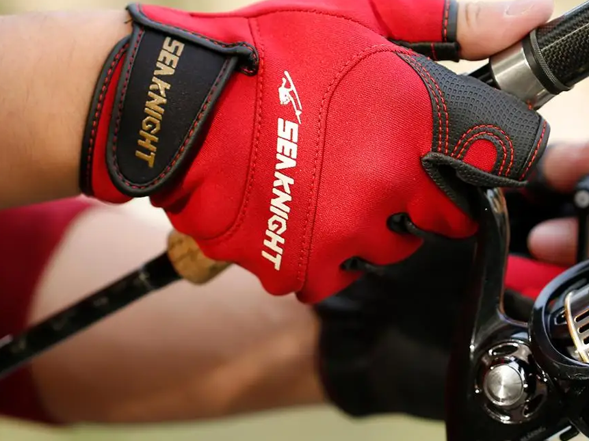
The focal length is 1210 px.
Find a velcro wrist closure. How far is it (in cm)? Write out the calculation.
Location: (161, 102)
Opposite edges: (125, 193), (189, 32)
Apparent size = √((189 − 125)² + (193 − 32)²) = 173 px
Physical size ≈ 5.9 cm
Distance = focal length × physical size ÷ apparent size = 1210 × 5.9 ÷ 173 = 41.3 cm
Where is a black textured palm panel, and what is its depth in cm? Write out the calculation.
Location: (477, 123)
Opposite edges: (399, 55), (529, 168)
Apparent size = √((529 − 399)² + (168 − 55)²) = 172 px
Physical size ≈ 5.8 cm
Distance = focal length × physical size ÷ apparent size = 1210 × 5.8 ÷ 172 = 40.8 cm
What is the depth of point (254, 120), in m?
0.411
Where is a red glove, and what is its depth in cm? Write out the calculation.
Location: (304, 129)
Opposite edges: (88, 126), (546, 132)
Apparent size = √((546 − 88)² + (132 − 126)²) = 458 px
Physical size ≈ 15.5 cm
Distance = focal length × physical size ÷ apparent size = 1210 × 15.5 ÷ 458 = 40.9 cm
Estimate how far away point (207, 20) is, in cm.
42.7
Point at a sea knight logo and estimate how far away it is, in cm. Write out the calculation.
Location: (281, 175)
Opposite edges: (273, 266), (288, 72)
Apparent size = √((288 − 273)² + (266 − 72)²) = 195 px
Physical size ≈ 6.6 cm
Distance = focal length × physical size ÷ apparent size = 1210 × 6.6 ÷ 195 = 41.0 cm
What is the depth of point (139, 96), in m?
0.408
